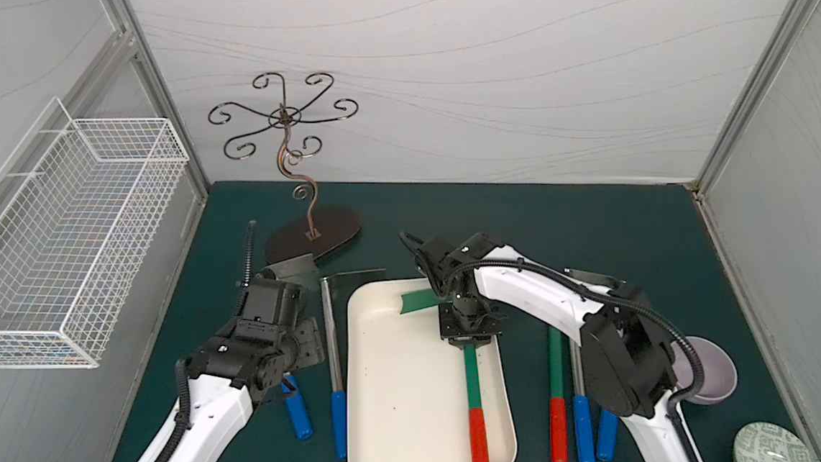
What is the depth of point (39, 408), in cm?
74.1
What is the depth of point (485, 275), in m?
0.69
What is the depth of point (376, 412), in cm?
89.0
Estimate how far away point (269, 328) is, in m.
0.62
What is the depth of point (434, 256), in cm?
80.1
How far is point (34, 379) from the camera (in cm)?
73.7
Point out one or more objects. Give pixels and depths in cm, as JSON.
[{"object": "green patterned bowl", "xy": [775, 460], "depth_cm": 83.6}, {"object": "brown metal hook stand", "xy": [315, 234], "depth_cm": 112.1}, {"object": "white wire basket", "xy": [41, 271], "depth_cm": 69.6}]
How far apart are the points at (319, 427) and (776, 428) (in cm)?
73.1
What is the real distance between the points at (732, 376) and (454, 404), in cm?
46.8
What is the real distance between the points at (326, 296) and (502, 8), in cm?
62.4
